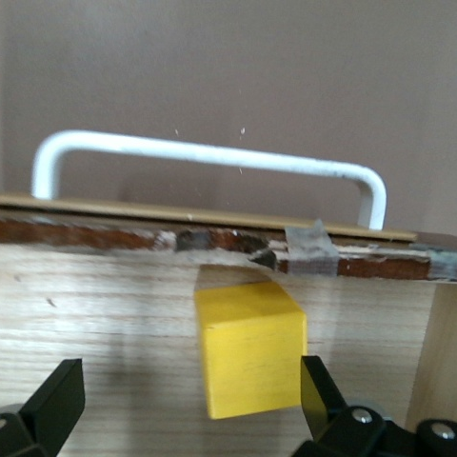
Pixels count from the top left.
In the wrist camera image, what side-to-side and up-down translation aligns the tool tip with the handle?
55mm to the left, 97mm up
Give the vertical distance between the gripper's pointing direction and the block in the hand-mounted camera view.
17mm up
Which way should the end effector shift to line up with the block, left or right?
Right
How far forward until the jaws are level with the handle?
Around 6mm
